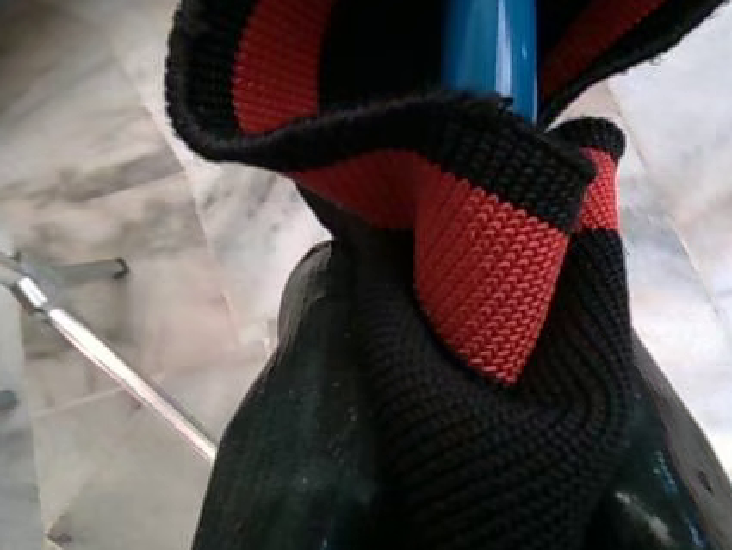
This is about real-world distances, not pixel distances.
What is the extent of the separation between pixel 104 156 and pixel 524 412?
120.6 centimetres

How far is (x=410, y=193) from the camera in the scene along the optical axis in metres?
0.061

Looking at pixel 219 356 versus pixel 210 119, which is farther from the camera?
pixel 219 356

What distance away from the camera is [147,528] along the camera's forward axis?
86.9 cm

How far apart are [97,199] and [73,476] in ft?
1.407

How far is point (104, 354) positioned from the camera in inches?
28.78

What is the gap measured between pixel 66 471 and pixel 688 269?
0.822 m

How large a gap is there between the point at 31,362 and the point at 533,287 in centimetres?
107.2

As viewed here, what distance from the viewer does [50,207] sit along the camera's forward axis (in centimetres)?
113.3

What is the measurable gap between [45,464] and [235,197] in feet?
1.435

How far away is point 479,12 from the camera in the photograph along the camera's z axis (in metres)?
0.066

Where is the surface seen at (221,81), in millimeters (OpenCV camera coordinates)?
(-14, -18, 66)

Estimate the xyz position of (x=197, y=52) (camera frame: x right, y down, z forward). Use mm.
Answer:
(-16, -21, 64)

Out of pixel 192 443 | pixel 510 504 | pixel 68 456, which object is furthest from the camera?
pixel 68 456

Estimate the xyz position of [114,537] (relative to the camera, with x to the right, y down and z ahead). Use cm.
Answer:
(-30.3, 31.5, 87.3)

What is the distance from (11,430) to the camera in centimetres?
96.8

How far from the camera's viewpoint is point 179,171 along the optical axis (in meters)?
1.098

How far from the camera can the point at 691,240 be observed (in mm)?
848

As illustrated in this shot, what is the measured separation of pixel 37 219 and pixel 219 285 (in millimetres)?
368

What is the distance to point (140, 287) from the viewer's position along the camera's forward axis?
1.019 metres

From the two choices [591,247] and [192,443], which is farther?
[192,443]

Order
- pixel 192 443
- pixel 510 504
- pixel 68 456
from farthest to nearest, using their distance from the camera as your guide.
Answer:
pixel 68 456 > pixel 192 443 > pixel 510 504
